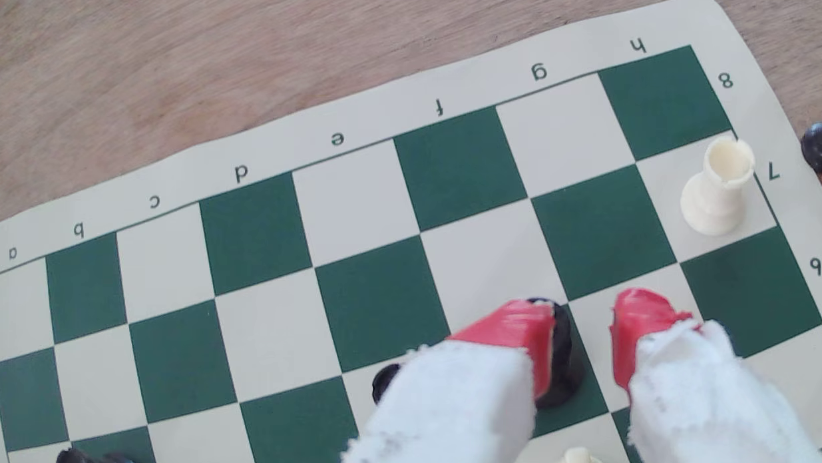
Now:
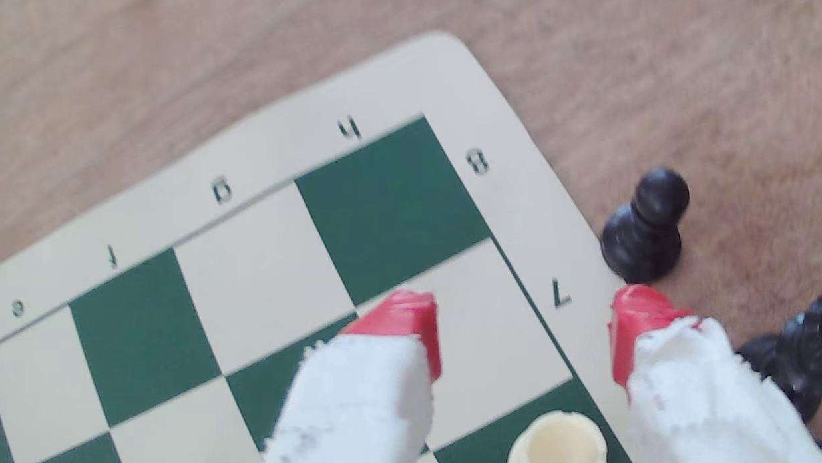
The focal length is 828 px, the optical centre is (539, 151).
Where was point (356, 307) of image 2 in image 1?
[636, 163]
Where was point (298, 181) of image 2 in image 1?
[600, 73]
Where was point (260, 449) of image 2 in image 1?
[553, 251]
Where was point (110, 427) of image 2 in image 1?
[421, 231]
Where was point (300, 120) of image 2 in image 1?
[601, 35]
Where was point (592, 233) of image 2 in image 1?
[796, 137]
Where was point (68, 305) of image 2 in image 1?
[392, 139]
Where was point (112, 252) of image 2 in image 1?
[439, 104]
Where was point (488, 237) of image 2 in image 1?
[730, 129]
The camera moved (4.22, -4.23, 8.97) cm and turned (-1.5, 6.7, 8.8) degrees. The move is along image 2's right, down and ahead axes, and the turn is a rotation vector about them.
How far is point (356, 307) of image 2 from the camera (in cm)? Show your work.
In image 1: (636, 163)
Lens distortion: small
With the camera's turn undone = (636, 163) rotated by (1.5, -6.7, -8.8) degrees = (538, 134)
Parallax in x = 538 - 356 = 182 px
Pixels from centre = 538 - 539 = -1 px
Depth = (focal length × move right - pixels from centre × move ahead) / parallax = (828 × 4.22 - (-1) × 8.97) / 182 = (3494.16 - (-8.97)) / 182 = 3503.13 / 182 = 19.2 cm
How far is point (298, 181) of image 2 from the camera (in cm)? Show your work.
In image 1: (600, 73)
Lens distortion: too large to triangulate
Depth ≈ 19.7 cm
